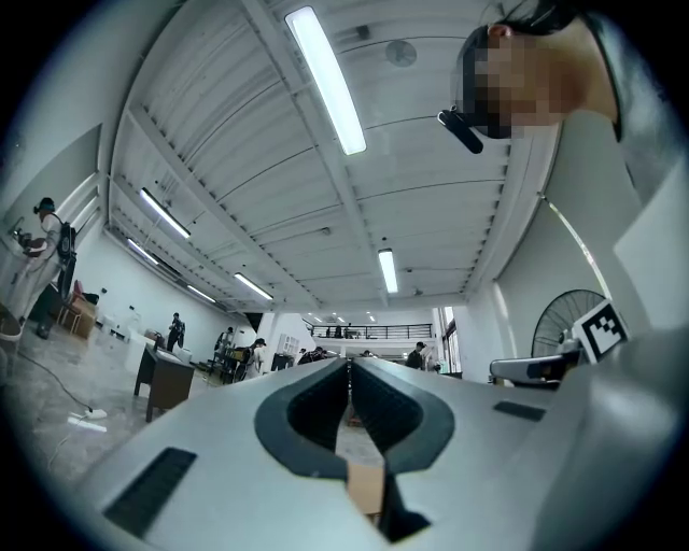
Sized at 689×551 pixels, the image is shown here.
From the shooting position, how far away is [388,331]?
6.248 m

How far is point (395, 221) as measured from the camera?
2.049m

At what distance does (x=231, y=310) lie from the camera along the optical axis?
5255mm

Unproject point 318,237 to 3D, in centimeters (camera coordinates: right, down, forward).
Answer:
(-42.9, -60.7, 246.5)

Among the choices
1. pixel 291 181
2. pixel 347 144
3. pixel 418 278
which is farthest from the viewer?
pixel 418 278

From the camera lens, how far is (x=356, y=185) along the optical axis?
66.82 inches

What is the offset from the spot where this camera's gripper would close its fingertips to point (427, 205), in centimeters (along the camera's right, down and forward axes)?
(100.6, -93.1, 166.3)

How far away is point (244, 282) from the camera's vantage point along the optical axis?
10.896 ft

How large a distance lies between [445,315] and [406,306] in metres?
3.457

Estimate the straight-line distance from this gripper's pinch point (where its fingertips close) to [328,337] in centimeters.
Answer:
678.0

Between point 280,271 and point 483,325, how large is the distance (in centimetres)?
424.8

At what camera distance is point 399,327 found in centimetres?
627.1

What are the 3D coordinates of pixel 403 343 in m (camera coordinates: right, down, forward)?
(2.278, 2.690, 5.923)

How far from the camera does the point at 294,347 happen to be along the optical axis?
5333 millimetres

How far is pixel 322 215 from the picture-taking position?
2.108 meters

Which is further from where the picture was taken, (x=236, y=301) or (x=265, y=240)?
(x=236, y=301)

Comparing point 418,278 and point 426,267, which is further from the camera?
point 418,278

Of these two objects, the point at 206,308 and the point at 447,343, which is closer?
the point at 206,308

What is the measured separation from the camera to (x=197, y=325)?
440.3cm

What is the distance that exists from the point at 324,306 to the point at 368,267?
83.75 inches

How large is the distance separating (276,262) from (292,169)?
6.493 feet

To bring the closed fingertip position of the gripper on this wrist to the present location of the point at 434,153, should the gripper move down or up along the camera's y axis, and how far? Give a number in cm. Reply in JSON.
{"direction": "up", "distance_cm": 128.4}

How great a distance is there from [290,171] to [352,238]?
1260 millimetres

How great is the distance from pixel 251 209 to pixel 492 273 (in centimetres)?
400.6

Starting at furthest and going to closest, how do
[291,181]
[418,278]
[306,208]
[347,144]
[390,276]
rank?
[418,278] → [390,276] → [306,208] → [291,181] → [347,144]

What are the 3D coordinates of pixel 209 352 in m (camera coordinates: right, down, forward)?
(-5.147, 2.897, 4.697)

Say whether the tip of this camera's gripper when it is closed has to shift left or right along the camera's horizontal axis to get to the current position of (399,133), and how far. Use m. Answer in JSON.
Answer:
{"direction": "right", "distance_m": 0.500}
